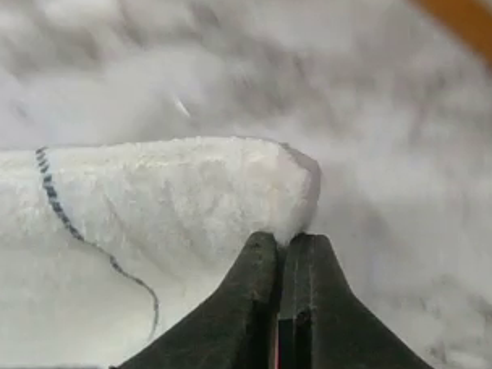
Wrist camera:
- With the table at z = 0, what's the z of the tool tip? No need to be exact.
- 19cm
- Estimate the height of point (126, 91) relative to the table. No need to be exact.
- 0cm
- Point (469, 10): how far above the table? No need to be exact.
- 2cm
